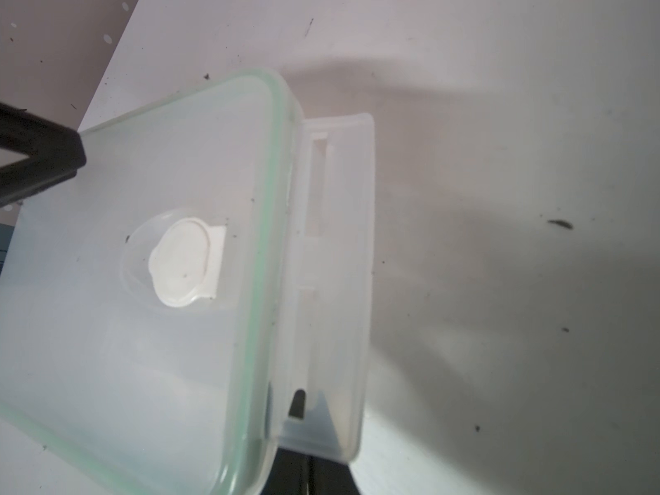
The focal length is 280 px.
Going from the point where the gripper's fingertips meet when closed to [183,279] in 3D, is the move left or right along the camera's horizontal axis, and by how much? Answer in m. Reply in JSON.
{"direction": "left", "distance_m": 0.058}

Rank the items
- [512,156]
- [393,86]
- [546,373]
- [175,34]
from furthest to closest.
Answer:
[175,34]
[393,86]
[512,156]
[546,373]

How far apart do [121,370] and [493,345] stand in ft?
0.560

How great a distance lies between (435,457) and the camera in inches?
4.61

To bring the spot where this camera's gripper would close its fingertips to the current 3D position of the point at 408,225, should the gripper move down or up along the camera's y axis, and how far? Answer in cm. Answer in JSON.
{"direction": "up", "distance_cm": 6.0}

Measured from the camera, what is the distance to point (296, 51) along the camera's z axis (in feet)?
0.636

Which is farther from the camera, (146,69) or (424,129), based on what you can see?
(146,69)

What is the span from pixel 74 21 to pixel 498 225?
19.68 inches

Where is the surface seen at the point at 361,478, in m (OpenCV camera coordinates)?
(0.013, 0.094, 0.124)

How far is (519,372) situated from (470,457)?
0.036m

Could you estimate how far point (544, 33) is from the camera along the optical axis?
0.140 m

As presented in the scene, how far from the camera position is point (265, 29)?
0.702 feet

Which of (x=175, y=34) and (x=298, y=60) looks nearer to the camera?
(x=298, y=60)

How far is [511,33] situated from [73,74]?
47.7 cm

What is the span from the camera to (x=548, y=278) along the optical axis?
0.118 m

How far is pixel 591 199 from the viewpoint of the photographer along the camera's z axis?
0.119m

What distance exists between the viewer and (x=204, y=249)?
0.119 metres

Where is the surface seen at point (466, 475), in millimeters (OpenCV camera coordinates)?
(52, 82, 113)

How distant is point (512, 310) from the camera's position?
0.120 meters

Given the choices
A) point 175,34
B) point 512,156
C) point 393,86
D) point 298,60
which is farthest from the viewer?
point 175,34

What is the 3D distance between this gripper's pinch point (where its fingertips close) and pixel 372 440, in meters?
0.050

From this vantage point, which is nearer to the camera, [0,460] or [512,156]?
[512,156]

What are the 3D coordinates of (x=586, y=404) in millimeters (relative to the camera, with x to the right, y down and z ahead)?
(89, 51, 106)

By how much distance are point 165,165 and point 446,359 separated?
0.171 metres

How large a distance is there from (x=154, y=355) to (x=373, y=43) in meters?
0.201

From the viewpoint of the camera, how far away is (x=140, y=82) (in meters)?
0.275

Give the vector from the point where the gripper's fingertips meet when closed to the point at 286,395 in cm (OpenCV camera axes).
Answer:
(-0.9, 0.3, 1.0)
